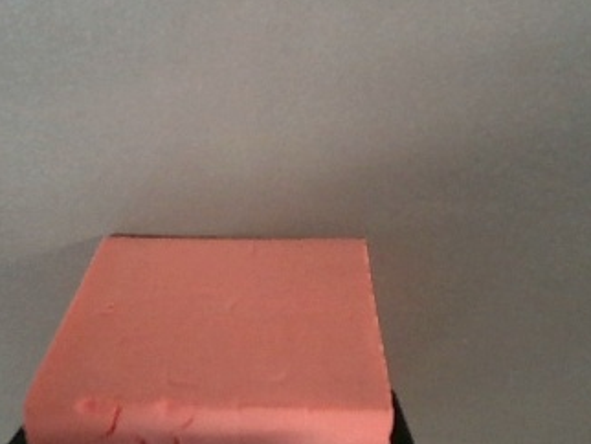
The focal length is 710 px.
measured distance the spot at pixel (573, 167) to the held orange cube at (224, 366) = 0.090 m.
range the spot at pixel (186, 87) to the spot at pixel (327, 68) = 0.031 m.
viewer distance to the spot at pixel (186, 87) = 0.154 m.
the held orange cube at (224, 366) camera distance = 0.130 m.
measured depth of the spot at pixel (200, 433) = 0.123 m.
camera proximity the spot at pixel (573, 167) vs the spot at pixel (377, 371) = The spot at pixel (377, 371).
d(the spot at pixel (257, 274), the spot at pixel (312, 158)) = 0.029 m.
